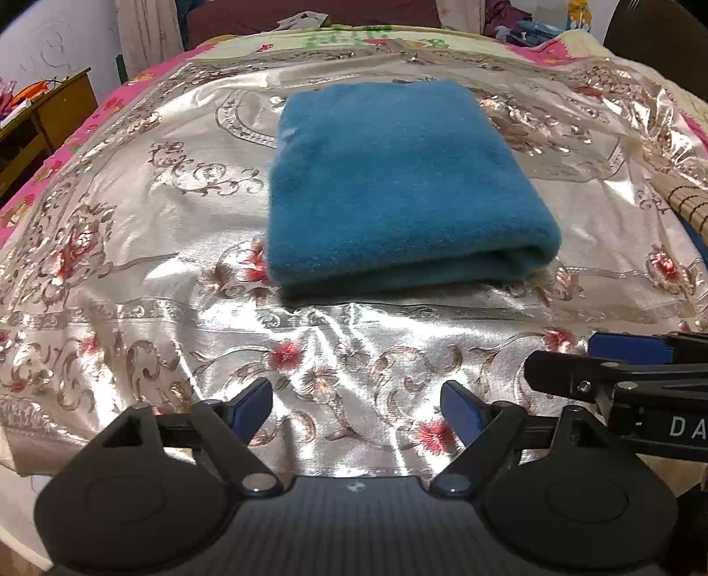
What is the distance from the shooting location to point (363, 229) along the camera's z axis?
201 mm

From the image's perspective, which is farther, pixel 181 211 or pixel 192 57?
pixel 192 57

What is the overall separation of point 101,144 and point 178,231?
0.412 meters

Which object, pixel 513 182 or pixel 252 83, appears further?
pixel 252 83

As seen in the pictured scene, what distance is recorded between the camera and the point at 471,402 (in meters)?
0.117

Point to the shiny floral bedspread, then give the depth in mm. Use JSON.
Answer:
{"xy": [132, 247], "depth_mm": 252}

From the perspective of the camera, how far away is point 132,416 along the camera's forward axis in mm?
77

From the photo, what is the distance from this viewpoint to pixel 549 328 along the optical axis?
0.648 ft

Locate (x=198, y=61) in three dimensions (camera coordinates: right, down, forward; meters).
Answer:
(-0.471, -0.733, 0.696)

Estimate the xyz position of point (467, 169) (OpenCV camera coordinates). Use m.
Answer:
(0.082, -0.103, 0.222)

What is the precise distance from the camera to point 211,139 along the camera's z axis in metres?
0.353

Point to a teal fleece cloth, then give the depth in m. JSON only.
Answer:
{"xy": [398, 186], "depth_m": 0.217}

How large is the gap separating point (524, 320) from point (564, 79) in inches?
34.64

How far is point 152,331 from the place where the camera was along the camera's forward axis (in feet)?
0.657

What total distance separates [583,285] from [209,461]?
0.942 ft

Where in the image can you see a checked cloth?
(690, 208)

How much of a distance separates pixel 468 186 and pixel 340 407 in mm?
171

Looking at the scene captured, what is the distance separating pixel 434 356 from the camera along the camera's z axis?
0.197 metres

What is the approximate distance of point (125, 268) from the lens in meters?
0.239

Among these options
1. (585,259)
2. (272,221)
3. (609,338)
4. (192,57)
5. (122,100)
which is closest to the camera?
(609,338)
